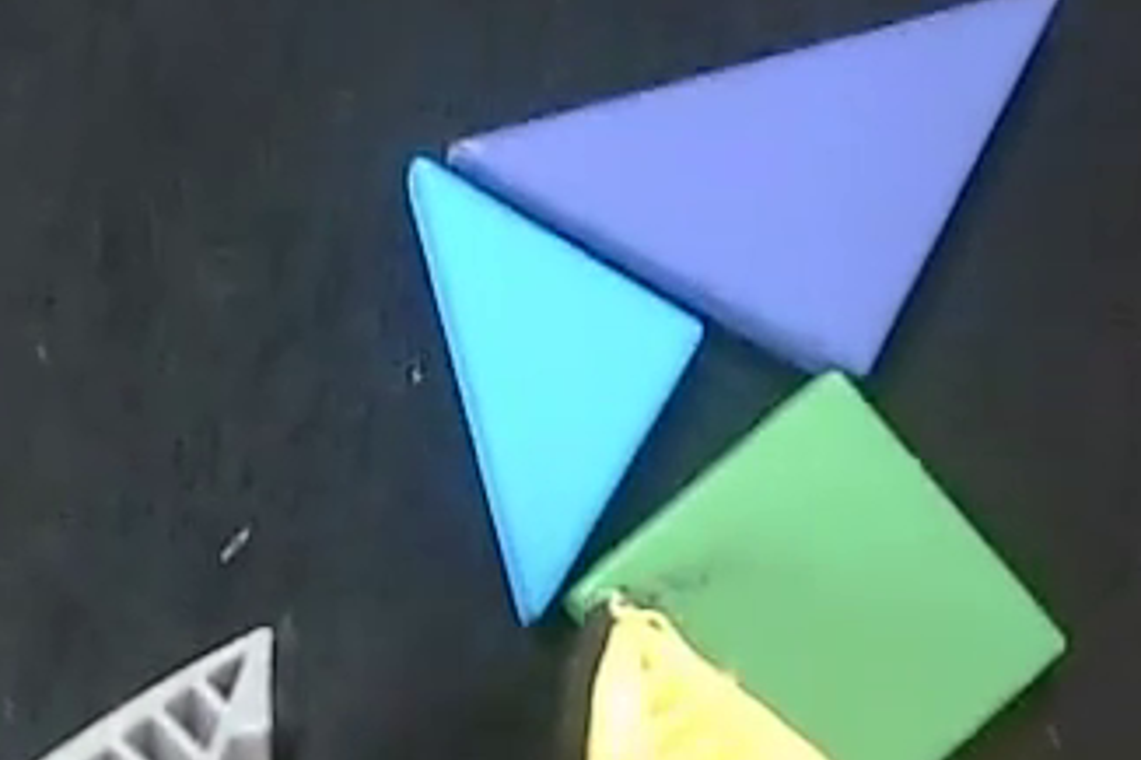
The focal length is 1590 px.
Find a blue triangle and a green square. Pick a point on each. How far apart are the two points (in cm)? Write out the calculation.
Blue triangle: pixel (568, 355), depth ~ 15.9 cm
Green square: pixel (817, 565), depth ~ 15.4 cm
Offset in the image plane ~ 3.1 cm
Depth offset = 15.9 - 15.4 = 0.5 cm
Distance = sqrt(offset in the image plane**2 + depth offset**2) = sqrt(3.1**2 + 0.5**2) = 3.1 cm
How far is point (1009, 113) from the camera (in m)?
0.17
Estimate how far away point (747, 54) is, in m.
0.17
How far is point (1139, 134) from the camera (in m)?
0.17
